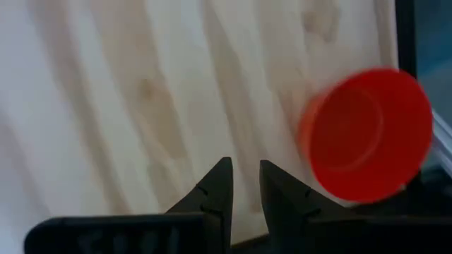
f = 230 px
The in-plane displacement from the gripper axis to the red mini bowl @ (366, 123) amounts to 0.137 metres right and 0.022 metres down.
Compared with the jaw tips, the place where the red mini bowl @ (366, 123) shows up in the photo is higher.
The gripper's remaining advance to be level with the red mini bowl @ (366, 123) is 0.135 metres.
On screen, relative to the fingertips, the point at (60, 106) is higher.
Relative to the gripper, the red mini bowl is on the right.
